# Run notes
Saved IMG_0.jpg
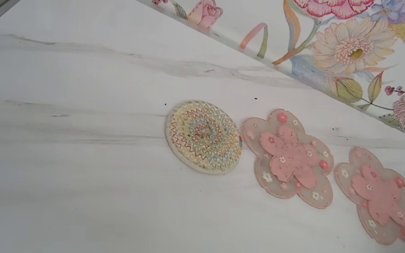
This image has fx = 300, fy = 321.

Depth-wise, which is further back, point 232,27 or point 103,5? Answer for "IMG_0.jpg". point 232,27
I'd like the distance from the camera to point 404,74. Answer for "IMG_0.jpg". 56.3 cm
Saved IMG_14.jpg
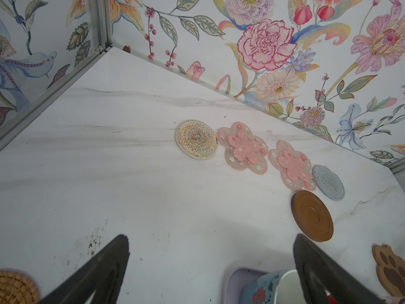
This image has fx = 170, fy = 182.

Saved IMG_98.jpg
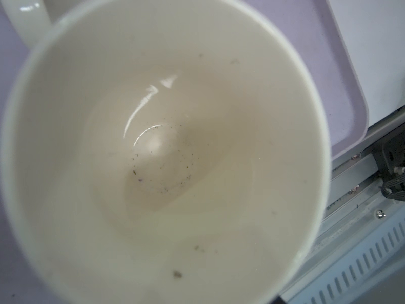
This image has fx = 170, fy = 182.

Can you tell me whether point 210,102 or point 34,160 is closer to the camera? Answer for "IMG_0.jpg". point 34,160
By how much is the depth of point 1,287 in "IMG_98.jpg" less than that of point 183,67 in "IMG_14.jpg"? 44.5 cm
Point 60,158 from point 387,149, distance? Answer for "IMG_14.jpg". 106.7 cm
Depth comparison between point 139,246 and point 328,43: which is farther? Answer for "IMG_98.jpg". point 328,43
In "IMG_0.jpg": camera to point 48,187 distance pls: 28.7 cm
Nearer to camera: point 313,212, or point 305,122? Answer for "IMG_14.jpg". point 313,212
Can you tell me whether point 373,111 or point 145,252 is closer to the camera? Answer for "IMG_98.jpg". point 145,252
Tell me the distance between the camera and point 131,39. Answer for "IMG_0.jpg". 45.4 cm
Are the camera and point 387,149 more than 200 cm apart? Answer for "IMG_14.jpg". no
